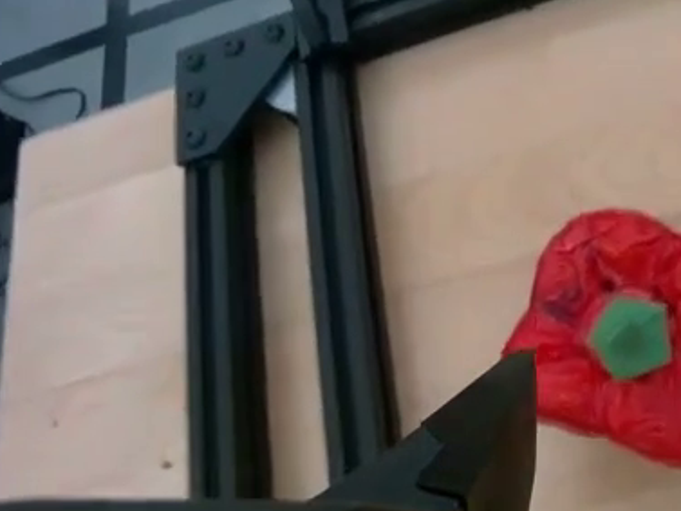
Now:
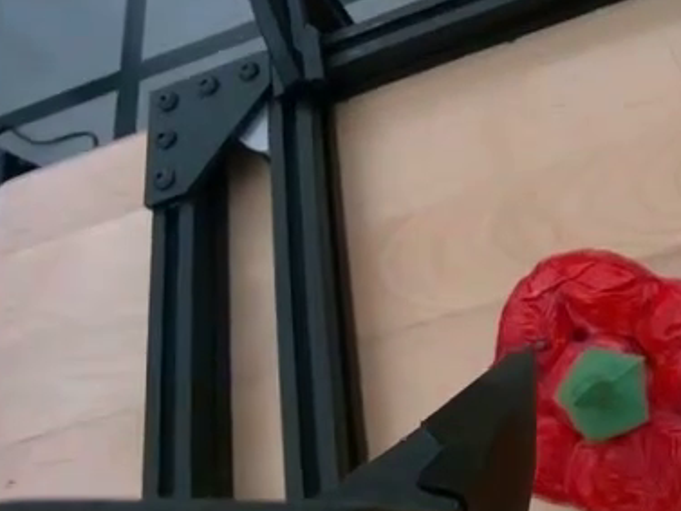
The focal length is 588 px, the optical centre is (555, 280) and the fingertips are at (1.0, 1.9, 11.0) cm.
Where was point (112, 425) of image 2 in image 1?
[155, 368]
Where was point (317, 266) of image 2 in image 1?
[347, 223]
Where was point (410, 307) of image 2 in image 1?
[435, 264]
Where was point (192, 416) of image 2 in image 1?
[233, 362]
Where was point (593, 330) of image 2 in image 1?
[620, 281]
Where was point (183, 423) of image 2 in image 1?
[225, 368]
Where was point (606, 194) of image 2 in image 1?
[622, 158]
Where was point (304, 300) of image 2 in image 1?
[336, 255]
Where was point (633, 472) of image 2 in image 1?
[656, 406]
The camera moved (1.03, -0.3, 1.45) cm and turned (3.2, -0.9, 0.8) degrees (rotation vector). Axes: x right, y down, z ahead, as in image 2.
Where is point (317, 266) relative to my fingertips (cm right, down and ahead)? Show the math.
Match in image 1: (347, 223)
Lens distortion: small
Corrected for the turn = (347, 223) rotated by (-3.2, 0.9, -0.8) degrees = (358, 259)
Shift in x = 358 - 317 = 41 px
Pixels from centre = 358 - 555 = -197 px
Depth = (focal length · move right - pixels from centre · move ahead) / shift = (588 · 1.03 - (-197) · 1.45) / 41 = (605.64 - (-285.65)) / 41 = 891.29 / 41 = 21.7 cm
Right of the camera = (x - centre x) · depth / focal length = (317 - 555) · 21.7 / 588 = -8.8 cm
Down from the camera = (y - centre y) · depth / focal length = (266 - 280) · 21.7 / 588 = -0.5 cm
From the fingertips = (right, down, depth) - fingertips = (-8.8, -0.5, 21.7) - (1.0, 1.9, 11.0) = (-9.8, -2.4, 10.7) cm
Between the fingers? no
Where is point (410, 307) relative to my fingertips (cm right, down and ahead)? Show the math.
Match in image 1: (435, 264)
Lens distortion: small
Corrected for the turn = (435, 264) rotated by (-3.2, 0.9, -0.8) degrees = (445, 298)
Shift in x = 445 - 410 = 35 px
Pixels from centre = 445 - 555 = -110 px
Depth = (focal length · move right - pixels from centre · move ahead) / shift = (588 · 1.03 - (-110) · 1.45) / 35 = (605.64 - (-159.5)) / 35 = 765.14 / 35 = 21.9 cm
Right of the camera = (x - centre x) · depth / focal length = (410 - 555) · 21.9 / 588 = -5.4 cm
Down from the camera = (y - centre y) · depth / focal length = (307 - 280) · 21.9 / 588 = 1.0 cm
From the fingertips = (right, down, depth) - fingertips = (-5.4, 1.0, 21.9) - (1.0, 1.9, 11.0) = (-6.4, -0.9, 10.9) cm
Between the fingers? no
